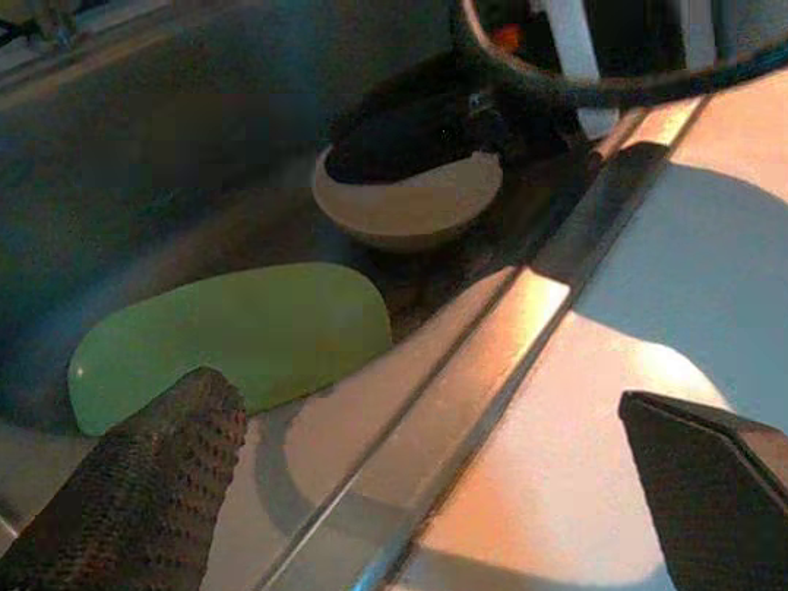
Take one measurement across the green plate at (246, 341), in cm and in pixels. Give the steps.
Real size ~ 23.1 cm
Endpoints: (69, 386), (385, 307)
Apparent size = sqrt((385 - 69)**2 + (386 - 307)**2) = 326 px
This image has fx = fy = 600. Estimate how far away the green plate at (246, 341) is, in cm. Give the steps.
Depth = focal length * real size / apparent size = 600 * 23.1 / 326 = 42.5 cm
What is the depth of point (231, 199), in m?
0.54
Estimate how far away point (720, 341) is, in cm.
18.0
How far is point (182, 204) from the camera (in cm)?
50.8
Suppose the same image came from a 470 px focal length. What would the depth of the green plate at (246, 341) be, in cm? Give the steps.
Depth = focal length * real size / apparent size = 470 * 23.1 / 326 = 33.3 cm
